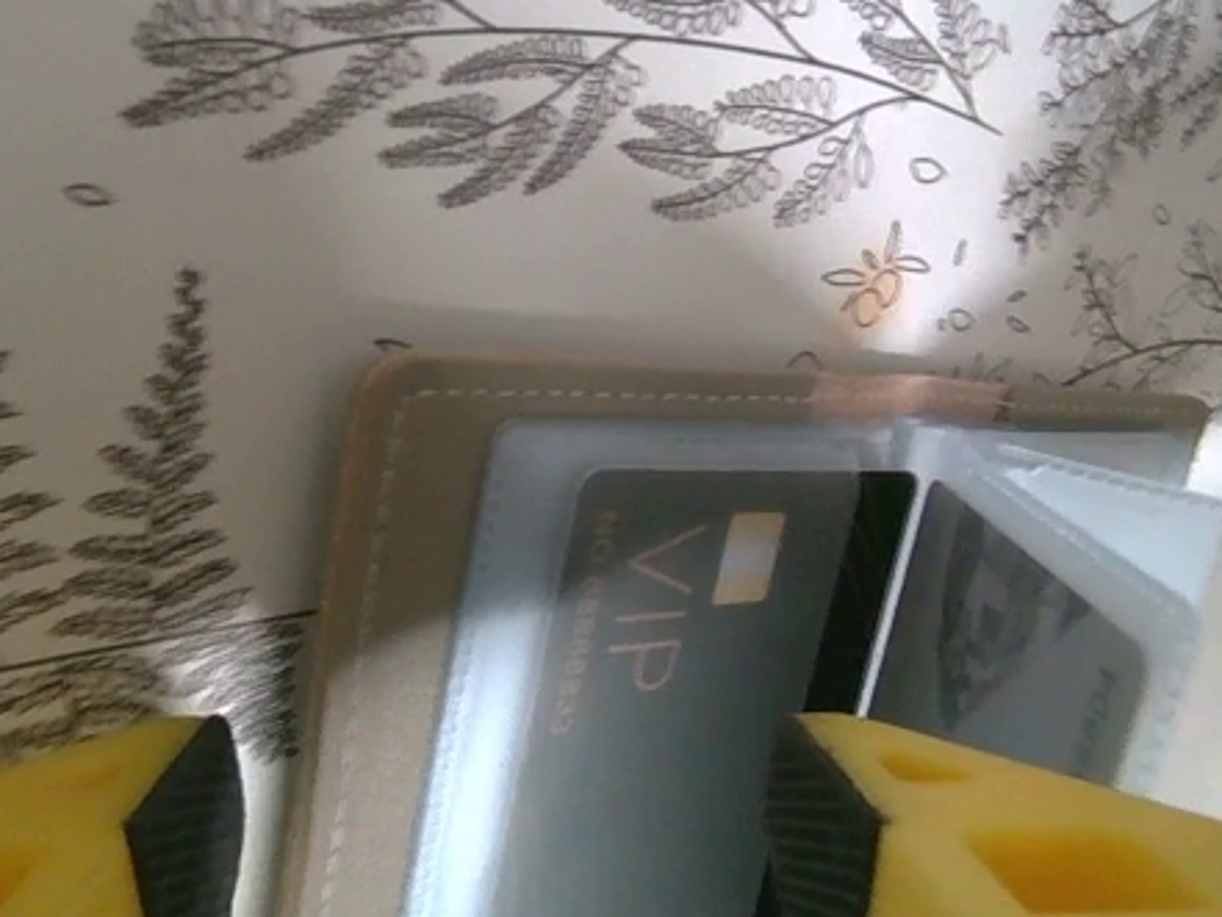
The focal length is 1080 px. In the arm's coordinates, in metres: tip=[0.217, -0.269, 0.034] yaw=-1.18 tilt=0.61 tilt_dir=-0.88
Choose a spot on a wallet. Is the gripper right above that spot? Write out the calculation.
Wallet: pixel (378, 813)
Spot straight below the gripper: (406, 676)
Offset right in the picture ≈ -0.004 m
Offset up in the picture ≈ -0.015 m
Picture right, in the arm's axes = (cos(yaw), sin(yaw)) = (cos(-1.18), sin(-1.18)) = (0.381, -0.925)
Picture up, in the arm's axes = (-sin(yaw), cos(yaw)) = (0.925, 0.381)
Move = offset right · picture right + offset up · picture up = -0.004 · (0.381, -0.925) + (-0.015) · (0.925, 0.381) = (-0.015, -0.002) m
New position = tip + move = (0.217, -0.269) + (-0.015, -0.002) = (0.202, -0.271) m
Distance to move = √((-0.015)² + (-0.002)²) = 0.015 m
Lined up (within 0.02 m)? 0.015 < 0.02, so yes
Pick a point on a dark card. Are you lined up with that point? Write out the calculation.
Dark card: pixel (669, 729)
Spot straight below the gripper: (406, 676)
Offset right in the picture ≈ 0.031 m
Offset up in the picture ≈ -0.015 m
Picture right, in the arm's axes = (cos(yaw), sin(yaw)) = (cos(-1.18), sin(-1.18)) = (0.381, -0.925)
Picture up, in the arm's axes = (-sin(yaw), cos(yaw)) = (0.925, 0.381)
Move = offset right · picture right + offset up · picture up = 0.031 · (0.381, -0.925) + (-0.015) · (0.925, 0.381) = (-0.002, -0.034) m
New position = tip + move = (0.217, -0.269) + (-0.002, -0.034) = (0.215, -0.303) m
Distance to move = √((-0.002)² + (-0.034)²) = 0.034 m
Lined up (within 0.02 m)? 0.034 ≥ 0.02, so no
